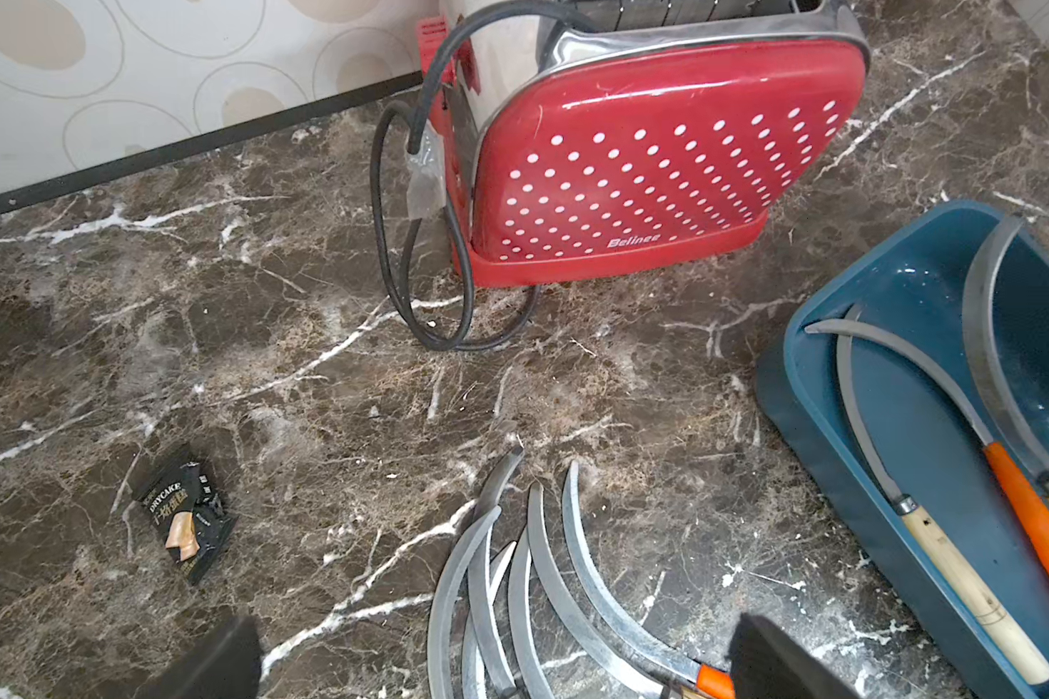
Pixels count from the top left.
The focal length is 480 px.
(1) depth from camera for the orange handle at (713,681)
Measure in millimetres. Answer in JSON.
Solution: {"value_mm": 341}
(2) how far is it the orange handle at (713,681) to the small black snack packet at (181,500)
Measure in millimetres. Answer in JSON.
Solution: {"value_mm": 396}
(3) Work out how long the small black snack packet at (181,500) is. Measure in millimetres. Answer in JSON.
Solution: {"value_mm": 77}
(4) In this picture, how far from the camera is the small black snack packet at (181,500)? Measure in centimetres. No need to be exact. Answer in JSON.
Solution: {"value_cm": 34}
